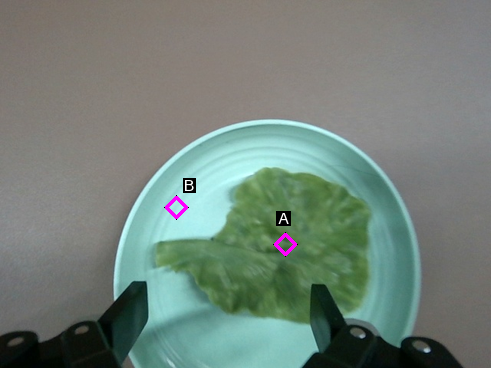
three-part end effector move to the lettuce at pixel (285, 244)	1.4 inches to the right, 0.8 inches up, 1.5 inches forward.
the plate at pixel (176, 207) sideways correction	1.4 inches to the left.
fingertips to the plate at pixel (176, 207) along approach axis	1.2 inches.
